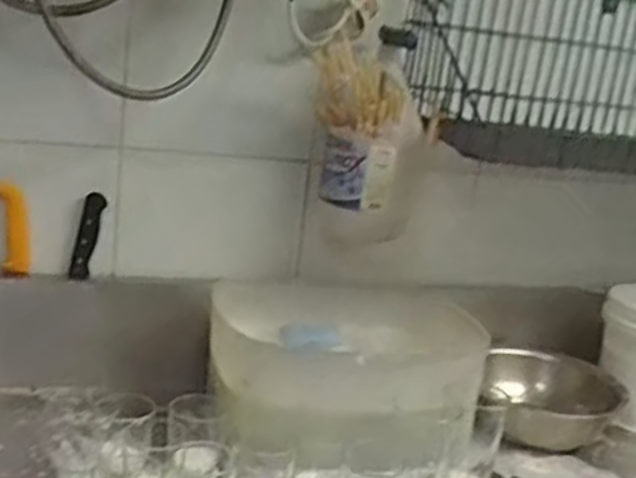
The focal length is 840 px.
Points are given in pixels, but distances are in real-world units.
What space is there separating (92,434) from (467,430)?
49.0cm

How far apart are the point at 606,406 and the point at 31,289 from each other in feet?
2.85

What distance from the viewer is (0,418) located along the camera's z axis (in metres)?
1.20

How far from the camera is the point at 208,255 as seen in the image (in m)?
1.36

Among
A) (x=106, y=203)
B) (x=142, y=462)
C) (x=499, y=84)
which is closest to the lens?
(x=142, y=462)

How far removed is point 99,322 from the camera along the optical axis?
1.22m

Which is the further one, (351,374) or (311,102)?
(311,102)

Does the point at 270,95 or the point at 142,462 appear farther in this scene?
the point at 270,95

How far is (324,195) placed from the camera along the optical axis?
1251mm

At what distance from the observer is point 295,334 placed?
1357 mm

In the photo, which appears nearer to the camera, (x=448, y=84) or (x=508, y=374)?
(x=448, y=84)

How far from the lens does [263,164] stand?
1.30 metres

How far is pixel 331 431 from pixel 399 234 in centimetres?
32.8

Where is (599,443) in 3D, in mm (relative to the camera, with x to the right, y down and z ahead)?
(435, 317, 1304)

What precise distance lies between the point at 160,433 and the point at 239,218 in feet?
1.36

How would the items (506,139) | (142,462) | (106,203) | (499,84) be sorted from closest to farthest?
(142,462) → (506,139) → (106,203) → (499,84)

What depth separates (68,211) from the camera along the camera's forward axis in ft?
3.95

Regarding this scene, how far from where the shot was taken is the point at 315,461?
104.0 centimetres

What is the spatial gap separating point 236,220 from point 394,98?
32.6 centimetres

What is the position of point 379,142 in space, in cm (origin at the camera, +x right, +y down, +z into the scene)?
(8.6, -13.6, 118.3)

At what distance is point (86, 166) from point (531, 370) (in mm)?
769

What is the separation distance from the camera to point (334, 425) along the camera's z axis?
40.04 inches

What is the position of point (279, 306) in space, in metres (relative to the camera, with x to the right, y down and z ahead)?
(-0.063, 0.109, 1.358)
